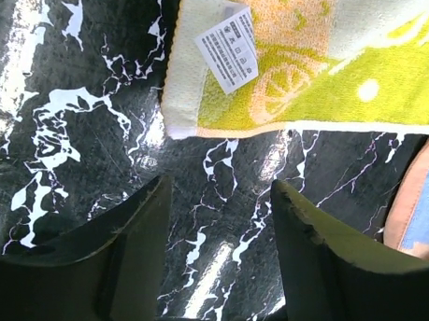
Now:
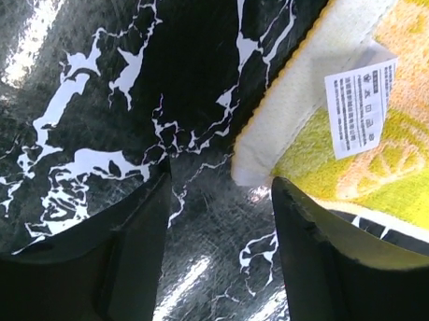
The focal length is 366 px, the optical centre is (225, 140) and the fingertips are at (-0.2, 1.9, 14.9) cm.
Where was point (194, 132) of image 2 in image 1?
[138, 61]
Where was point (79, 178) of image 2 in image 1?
[57, 115]
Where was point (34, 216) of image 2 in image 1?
[29, 154]
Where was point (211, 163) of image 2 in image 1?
[158, 86]
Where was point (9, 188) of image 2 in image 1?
[5, 132]
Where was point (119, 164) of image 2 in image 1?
[85, 98]
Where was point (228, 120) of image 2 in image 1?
[161, 47]
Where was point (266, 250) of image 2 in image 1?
[224, 157]
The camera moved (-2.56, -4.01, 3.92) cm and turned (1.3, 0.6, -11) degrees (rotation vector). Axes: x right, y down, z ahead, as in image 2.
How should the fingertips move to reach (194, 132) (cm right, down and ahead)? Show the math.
Same point in image 1: (138, 61)
Lens distortion: small
Without the rotation = (138, 61) rotated by (-1.3, -0.6, 11) degrees = (150, 54)
Disparity in y = 54 - 132 = -78 px
Pixels from centre = 54 - 140 = -86 px
Depth = (focal length · move down - pixels from centre · move ahead) / disparity = (366 · (-4.01) - (-86) · 3.92) / (-78) = (-1467.66 - (-337.12)) / (-78) = -1130.54 / (-78) = 14.5 cm
Right of the camera = (x - centre x) · depth / focal length = (194 - 225) · 14.5 / 366 = -1.2 cm
Down from the camera = (y - centre y) · depth / focal length = (132 - 140) · 14.5 / 366 = -0.3 cm
From the fingertips = (right, down, depth) - fingertips = (-1.2, -0.3, 14.5) - (-0.2, 1.9, 14.9) = (-1.0, -2.2, -0.4) cm
Is that point where the fingertips would close? maybe
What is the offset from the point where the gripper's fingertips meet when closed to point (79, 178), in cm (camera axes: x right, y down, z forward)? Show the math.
Same point in image 1: (57, 115)
Lens distortion: small
Without the rotation = (57, 115) rotated by (-1.3, -0.6, 11) degrees = (60, 91)
Disparity in y = 91 - 178 = -87 px
Pixels from centre = 91 - 140 = -49 px
Depth = (focal length · move down - pixels from centre · move ahead) / disparity = (366 · (-4.01) - (-49) · 3.92) / (-87) = (-1467.66 - (-192.08)) / (-87) = -1275.58 / (-87) = 14.7 cm
Right of the camera = (x - centre x) · depth / focal length = (79 - 225) · 14.7 / 366 = -5.9 cm
Down from the camera = (y - centre y) · depth / focal length = (178 - 140) · 14.7 / 366 = 1.5 cm
From the fingertips = (right, down, depth) - fingertips = (-5.9, 1.5, 14.7) - (-0.2, 1.9, 14.9) = (-5.7, -0.4, -0.2) cm
Is that point where the fingertips would close? no
